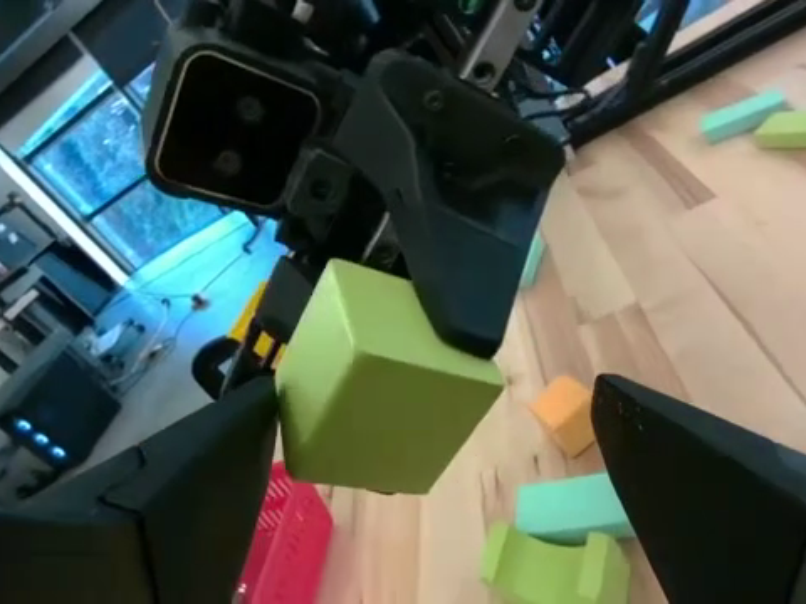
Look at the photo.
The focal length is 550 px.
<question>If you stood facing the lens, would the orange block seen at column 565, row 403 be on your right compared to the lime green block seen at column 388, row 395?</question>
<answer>no</answer>
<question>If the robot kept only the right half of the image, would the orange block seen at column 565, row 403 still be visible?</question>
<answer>yes</answer>
